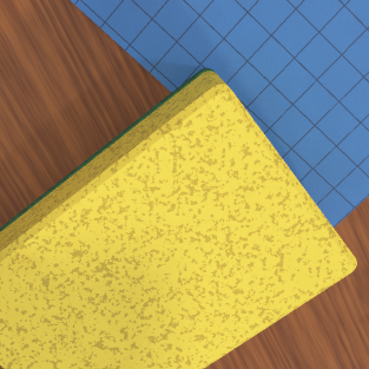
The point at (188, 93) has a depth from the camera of 187 mm.
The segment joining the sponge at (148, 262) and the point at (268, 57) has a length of 75 mm.
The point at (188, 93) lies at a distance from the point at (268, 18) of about 38 mm.
